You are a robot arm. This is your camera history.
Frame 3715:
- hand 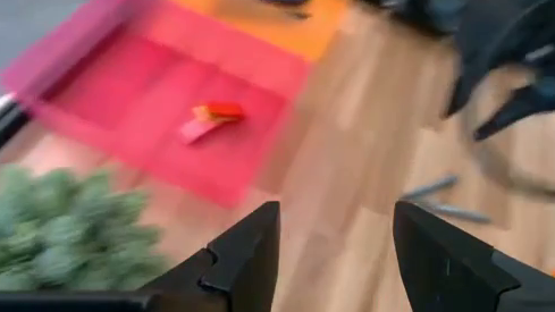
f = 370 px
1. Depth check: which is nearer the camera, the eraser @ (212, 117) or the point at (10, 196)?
The point at (10, 196)
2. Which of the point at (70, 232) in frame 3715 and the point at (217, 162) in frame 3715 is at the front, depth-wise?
The point at (70, 232) in frame 3715
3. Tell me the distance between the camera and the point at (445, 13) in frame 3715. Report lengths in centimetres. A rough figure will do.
55cm
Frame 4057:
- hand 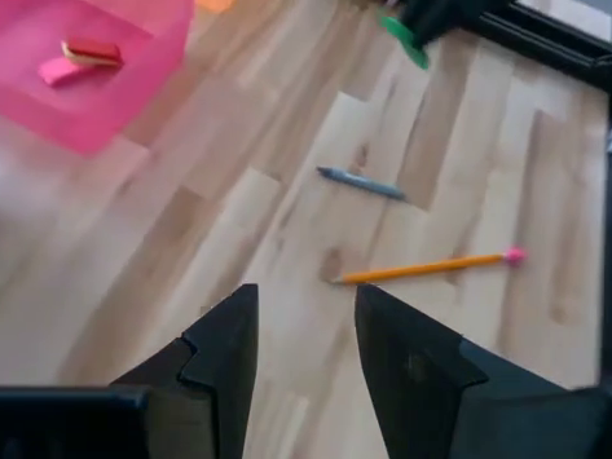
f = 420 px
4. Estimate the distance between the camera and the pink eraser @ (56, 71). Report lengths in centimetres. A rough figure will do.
38cm
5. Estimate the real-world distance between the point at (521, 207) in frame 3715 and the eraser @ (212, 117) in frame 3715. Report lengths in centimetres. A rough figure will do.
39cm
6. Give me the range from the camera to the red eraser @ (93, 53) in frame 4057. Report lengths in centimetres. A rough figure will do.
39cm
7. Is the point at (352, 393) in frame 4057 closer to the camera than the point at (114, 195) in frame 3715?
No
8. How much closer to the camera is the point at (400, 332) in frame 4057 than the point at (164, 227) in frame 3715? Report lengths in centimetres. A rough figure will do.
29cm
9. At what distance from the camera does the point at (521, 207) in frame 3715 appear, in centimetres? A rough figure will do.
42cm
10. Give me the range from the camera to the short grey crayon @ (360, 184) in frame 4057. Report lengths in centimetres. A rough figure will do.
41cm
